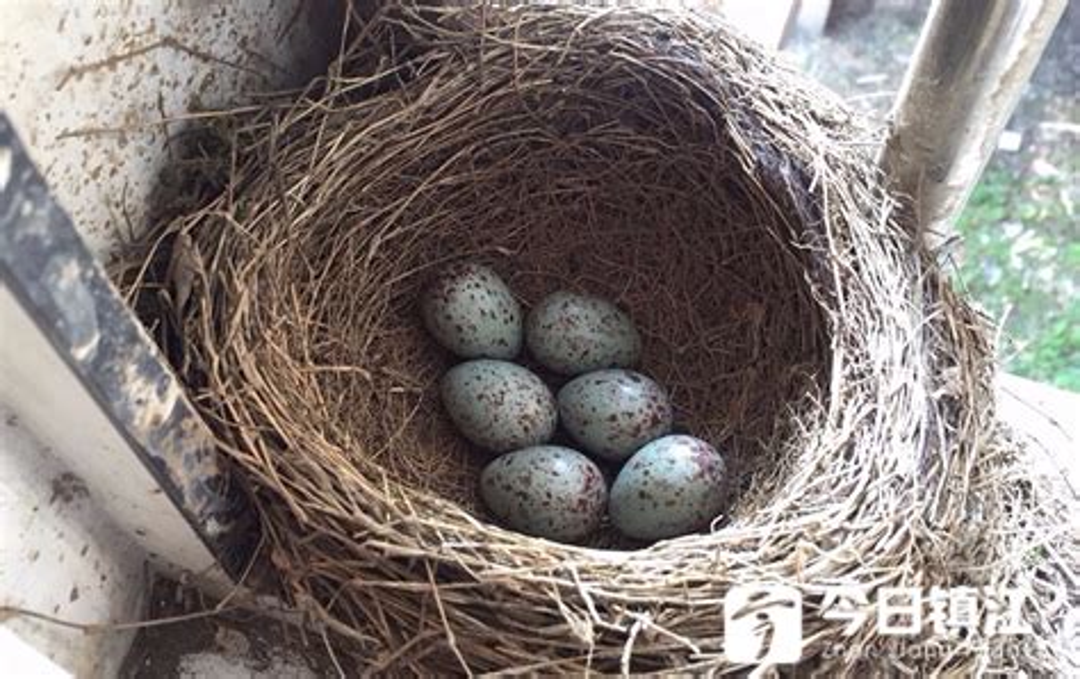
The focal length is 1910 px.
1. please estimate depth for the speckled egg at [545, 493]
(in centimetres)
42.4 centimetres
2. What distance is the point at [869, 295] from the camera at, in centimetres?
42.5 centimetres
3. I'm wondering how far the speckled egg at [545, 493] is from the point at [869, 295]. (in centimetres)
8.4 centimetres
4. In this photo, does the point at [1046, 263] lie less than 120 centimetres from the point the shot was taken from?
yes
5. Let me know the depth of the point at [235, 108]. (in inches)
17.3 inches
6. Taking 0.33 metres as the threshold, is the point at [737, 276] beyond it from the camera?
yes
